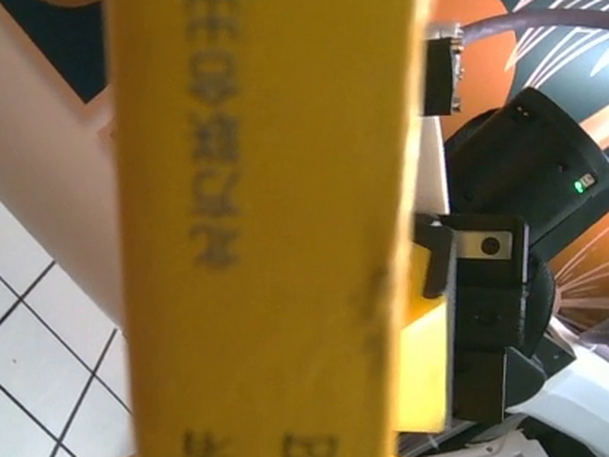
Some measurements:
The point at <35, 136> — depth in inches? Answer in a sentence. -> It's roughly 25.1 inches from the lens.
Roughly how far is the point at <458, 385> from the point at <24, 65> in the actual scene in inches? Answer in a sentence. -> That's roughly 23.6 inches.
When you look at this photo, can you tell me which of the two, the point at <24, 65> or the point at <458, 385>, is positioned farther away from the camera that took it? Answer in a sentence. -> The point at <24, 65> is further.
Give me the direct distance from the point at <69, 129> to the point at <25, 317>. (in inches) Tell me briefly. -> Close to 9.3 inches.
